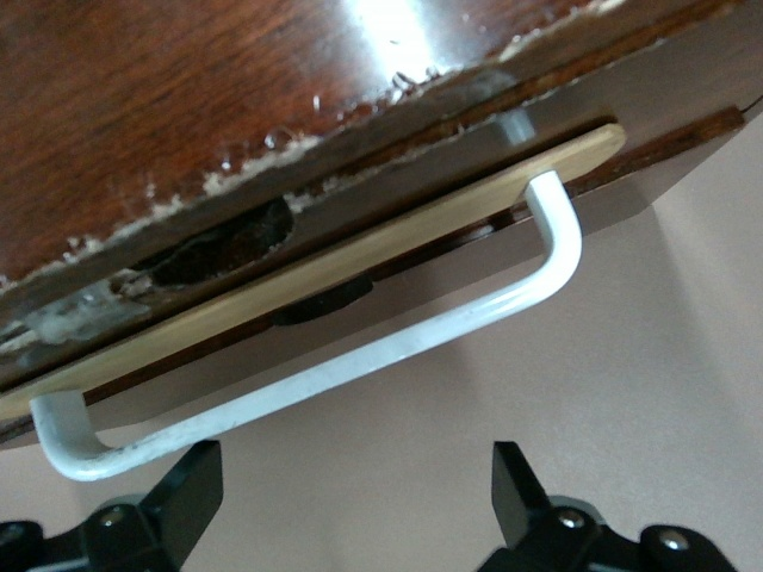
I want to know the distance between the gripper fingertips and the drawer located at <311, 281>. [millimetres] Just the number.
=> 72
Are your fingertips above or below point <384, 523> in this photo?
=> above
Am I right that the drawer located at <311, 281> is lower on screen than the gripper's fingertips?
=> no
